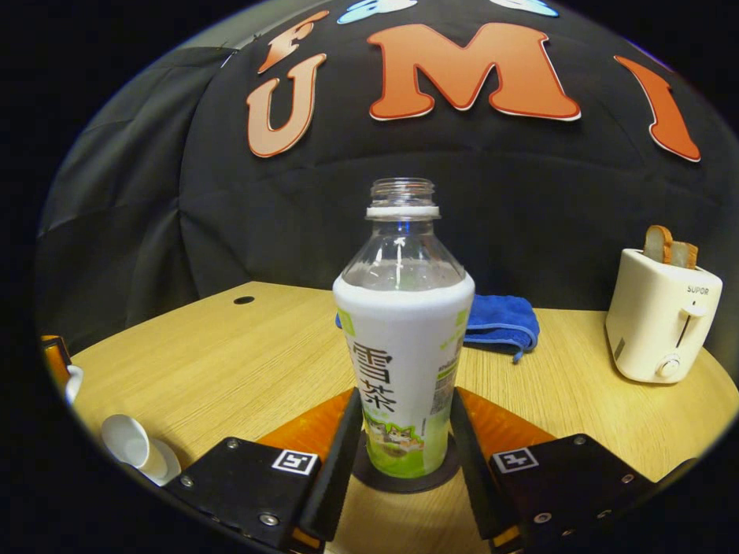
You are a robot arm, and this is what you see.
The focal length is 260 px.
[INFO] the point at <253, 419> distance from lens: 19 cm
[INFO] the point at <314, 313> → the wooden table seen at <212, 363> length: 21 cm
[INFO] depth at the wooden table seen at <212, 363>: 29 cm
